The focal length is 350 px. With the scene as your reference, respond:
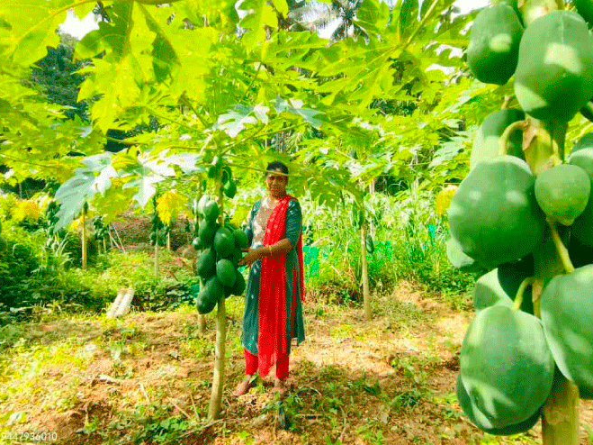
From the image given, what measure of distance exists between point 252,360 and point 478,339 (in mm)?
2694

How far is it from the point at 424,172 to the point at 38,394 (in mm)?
4171

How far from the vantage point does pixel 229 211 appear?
6.68 meters

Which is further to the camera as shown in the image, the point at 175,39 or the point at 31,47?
the point at 175,39

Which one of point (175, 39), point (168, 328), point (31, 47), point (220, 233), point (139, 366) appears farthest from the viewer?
point (168, 328)

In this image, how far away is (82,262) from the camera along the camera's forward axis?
823 centimetres

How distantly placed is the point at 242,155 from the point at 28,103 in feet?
5.85

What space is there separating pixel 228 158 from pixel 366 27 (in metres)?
1.33

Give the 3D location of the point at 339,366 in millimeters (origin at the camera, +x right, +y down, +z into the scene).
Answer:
(411, 1404, 3504)

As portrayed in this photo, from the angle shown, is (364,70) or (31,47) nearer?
(31,47)

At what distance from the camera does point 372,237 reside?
23.0ft

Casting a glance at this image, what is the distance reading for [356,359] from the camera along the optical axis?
3648mm

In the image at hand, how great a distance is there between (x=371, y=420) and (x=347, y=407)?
0.22 m

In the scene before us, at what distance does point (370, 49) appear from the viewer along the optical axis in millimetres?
1378

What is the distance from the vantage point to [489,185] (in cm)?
54

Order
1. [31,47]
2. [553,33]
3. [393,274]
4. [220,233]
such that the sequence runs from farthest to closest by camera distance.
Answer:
[393,274], [220,233], [31,47], [553,33]

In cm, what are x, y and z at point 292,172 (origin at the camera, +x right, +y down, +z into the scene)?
(-4, -39, 276)

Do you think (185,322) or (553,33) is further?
(185,322)

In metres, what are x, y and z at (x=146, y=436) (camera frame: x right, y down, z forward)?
(-1.02, 1.45, 2.33)

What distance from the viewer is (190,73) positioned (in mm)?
1560

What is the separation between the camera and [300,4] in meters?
21.2

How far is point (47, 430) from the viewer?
7.60ft

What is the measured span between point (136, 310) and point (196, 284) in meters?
1.28
